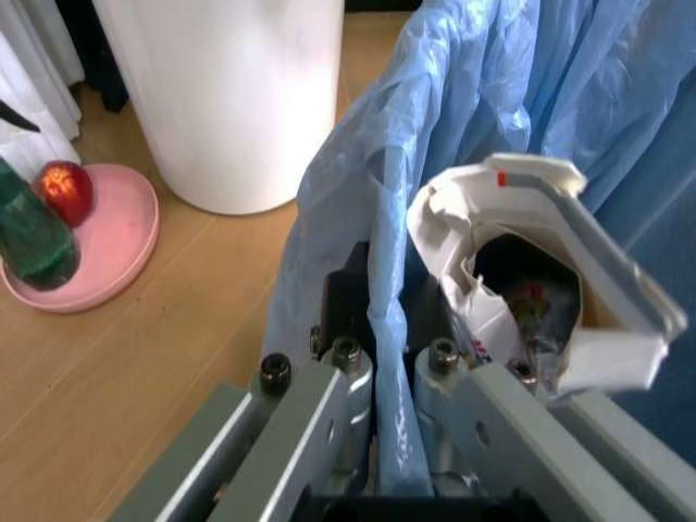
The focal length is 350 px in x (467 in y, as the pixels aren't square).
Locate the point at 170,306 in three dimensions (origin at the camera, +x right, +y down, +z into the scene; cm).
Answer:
(-26.1, 4.8, 52.3)

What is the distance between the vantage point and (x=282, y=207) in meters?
0.623

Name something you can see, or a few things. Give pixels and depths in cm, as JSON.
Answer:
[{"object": "red apple", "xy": [65, 190], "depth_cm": 51.4}, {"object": "pink dish", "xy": [103, 245], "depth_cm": 55.1}, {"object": "green bottle", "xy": [33, 233], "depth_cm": 46.9}, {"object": "wooden floor", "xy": [131, 371], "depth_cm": 47.7}, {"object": "white plant pot", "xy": [224, 91], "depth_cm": 45.6}, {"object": "trash bin", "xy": [510, 131], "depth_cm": 16.1}]

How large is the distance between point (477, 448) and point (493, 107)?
120 millimetres

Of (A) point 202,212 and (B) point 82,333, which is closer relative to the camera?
(B) point 82,333

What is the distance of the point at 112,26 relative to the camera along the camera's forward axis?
0.443 meters

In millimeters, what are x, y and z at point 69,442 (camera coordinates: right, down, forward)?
(-342, 166, 433)

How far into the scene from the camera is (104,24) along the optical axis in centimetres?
45.9

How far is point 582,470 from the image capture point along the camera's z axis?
0.058 m

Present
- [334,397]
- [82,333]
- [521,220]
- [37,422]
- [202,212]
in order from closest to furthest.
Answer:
[334,397]
[521,220]
[37,422]
[82,333]
[202,212]

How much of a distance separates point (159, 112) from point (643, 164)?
0.537 metres

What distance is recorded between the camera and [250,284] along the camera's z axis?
1.809 ft

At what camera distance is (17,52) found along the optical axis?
49.8cm

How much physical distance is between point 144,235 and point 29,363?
19.1 cm

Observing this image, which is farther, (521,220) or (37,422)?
(37,422)

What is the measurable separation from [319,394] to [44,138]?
25.81 inches

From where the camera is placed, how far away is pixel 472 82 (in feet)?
0.468

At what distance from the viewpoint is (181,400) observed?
1.525ft
